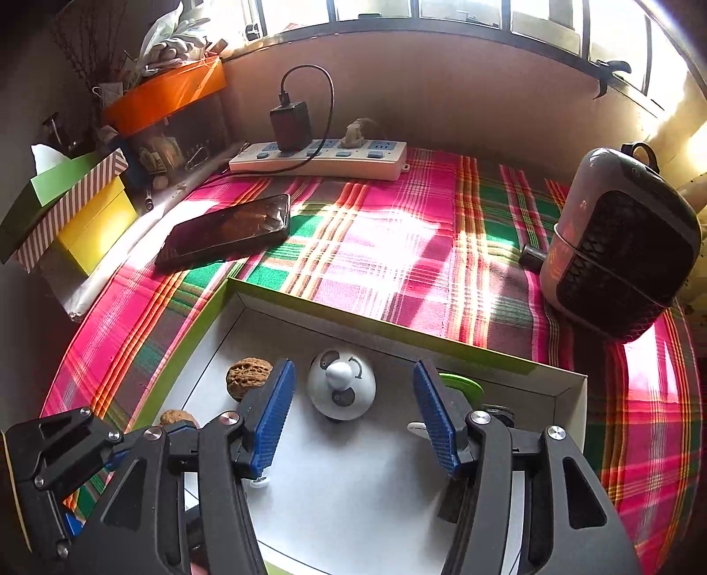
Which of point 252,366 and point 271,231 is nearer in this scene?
point 252,366

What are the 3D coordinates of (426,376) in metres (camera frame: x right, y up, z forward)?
(0.030, -0.032, 0.103)

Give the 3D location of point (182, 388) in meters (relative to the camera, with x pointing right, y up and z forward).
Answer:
(-0.114, -0.062, 0.150)

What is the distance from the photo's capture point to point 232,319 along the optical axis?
0.189 meters

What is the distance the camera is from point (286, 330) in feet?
0.608

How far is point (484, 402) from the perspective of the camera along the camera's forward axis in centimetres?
14.0

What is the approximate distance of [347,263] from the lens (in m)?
0.220

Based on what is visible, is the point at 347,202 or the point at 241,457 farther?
the point at 347,202

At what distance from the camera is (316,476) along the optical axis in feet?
0.415

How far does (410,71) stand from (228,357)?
0.446 m

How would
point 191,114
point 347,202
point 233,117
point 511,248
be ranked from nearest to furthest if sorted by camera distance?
point 511,248 → point 347,202 → point 191,114 → point 233,117

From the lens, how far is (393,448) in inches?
5.22

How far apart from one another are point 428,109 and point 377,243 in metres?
0.289

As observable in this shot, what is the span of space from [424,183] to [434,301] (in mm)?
174

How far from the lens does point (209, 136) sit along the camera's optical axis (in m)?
0.421

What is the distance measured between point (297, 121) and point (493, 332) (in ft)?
1.080

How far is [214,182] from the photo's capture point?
1.194 ft

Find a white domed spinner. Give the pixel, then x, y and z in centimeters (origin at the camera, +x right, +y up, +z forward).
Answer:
(341, 385), at (-0.5, -4.6, 13.7)
